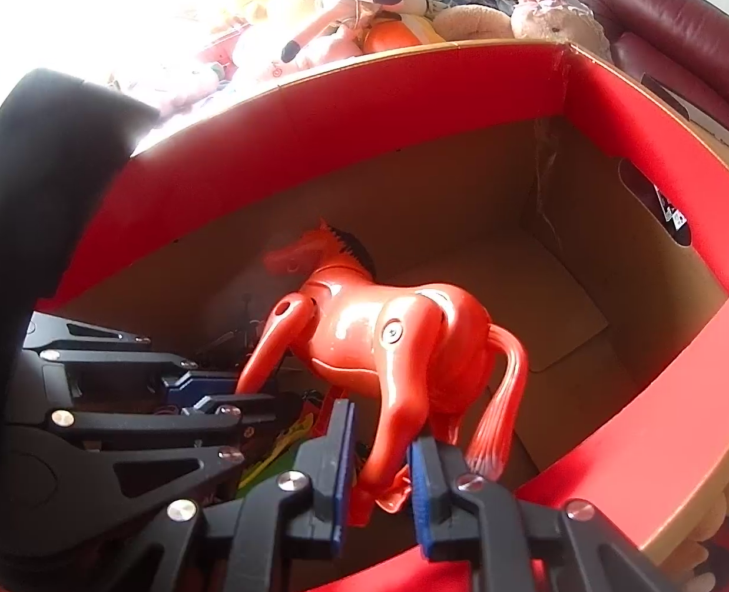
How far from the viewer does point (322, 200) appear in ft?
0.837

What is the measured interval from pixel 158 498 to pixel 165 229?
0.193 metres

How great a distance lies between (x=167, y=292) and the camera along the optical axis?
0.835 ft

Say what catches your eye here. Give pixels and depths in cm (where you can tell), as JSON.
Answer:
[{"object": "horse", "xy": [378, 338], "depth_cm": 11.2}, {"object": "dark red sofa", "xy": [719, 49]}]

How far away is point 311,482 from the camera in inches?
2.94

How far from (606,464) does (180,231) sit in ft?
0.871

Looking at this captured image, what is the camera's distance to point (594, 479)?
101 mm

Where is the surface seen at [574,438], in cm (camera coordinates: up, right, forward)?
(-12.8, 19.2, 27.2)

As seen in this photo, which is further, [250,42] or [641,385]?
[250,42]

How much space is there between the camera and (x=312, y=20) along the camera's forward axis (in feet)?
1.359

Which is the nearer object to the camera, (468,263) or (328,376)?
(328,376)

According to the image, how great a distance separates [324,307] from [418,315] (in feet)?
0.203

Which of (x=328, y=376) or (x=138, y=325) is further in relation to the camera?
(x=138, y=325)

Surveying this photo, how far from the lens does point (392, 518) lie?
0.261 m

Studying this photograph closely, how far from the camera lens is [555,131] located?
0.847ft

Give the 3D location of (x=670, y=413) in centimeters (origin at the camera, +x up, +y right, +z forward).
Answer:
(-4.6, 12.6, 10.3)

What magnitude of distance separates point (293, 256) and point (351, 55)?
0.428 metres

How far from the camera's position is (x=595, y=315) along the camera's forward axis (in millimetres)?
317
